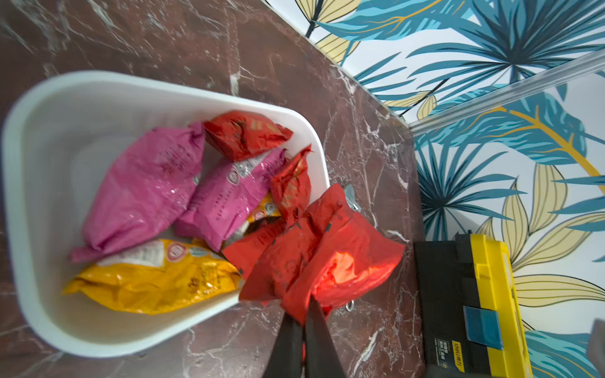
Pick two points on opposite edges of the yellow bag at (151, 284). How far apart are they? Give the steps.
Actual span: about 4.5 cm
Edge pixels: (138, 246), (161, 313)
Span in the image = sqrt((161 - 138)^2 + (313 - 246)^2) = 71 px
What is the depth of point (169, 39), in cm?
22.8
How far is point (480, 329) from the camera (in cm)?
44.6
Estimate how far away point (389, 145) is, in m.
0.582
